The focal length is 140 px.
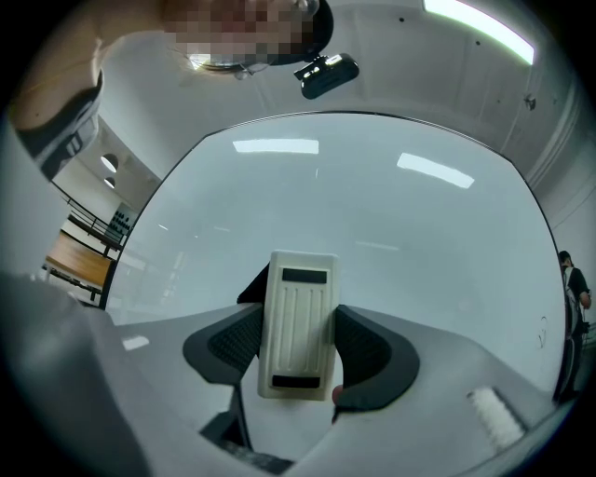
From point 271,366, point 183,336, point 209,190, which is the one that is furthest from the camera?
point 209,190

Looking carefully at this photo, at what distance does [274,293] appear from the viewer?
9.1cm

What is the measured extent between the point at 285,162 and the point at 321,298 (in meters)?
0.243

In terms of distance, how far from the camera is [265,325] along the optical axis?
0.085 meters

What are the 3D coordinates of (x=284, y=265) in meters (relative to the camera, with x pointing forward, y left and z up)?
(0.095, 0.011, -0.019)

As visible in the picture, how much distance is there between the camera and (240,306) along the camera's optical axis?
0.264ft

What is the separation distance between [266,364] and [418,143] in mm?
449

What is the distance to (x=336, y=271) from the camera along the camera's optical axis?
3.71 inches

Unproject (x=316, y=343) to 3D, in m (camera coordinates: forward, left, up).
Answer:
(0.081, -0.011, -0.071)

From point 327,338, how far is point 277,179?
0.224 metres

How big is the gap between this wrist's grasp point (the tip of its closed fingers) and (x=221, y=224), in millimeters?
161

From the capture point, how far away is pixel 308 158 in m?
0.240

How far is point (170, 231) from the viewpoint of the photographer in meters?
0.222

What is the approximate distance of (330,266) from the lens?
0.095 metres

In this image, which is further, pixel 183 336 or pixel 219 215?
pixel 219 215

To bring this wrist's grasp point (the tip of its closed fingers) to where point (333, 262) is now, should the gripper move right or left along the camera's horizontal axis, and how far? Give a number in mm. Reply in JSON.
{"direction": "right", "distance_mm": 30}

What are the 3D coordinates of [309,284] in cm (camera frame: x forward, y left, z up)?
(9.3, -0.6, -3.2)

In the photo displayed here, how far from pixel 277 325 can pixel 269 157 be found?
29.2 centimetres

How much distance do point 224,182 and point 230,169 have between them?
1.84 inches

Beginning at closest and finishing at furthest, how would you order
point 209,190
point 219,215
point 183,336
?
point 183,336, point 219,215, point 209,190

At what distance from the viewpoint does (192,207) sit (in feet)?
0.789

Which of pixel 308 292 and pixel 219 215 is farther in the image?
pixel 219 215

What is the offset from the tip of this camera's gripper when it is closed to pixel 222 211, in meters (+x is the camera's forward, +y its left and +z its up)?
(0.106, 0.122, 0.096)

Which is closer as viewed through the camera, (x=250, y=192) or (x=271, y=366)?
(x=271, y=366)

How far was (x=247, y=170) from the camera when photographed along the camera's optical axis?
10.23 inches

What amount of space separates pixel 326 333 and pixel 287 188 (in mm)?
190

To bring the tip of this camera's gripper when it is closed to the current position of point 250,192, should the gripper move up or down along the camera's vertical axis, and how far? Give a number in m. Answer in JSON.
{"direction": "up", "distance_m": 0.127}
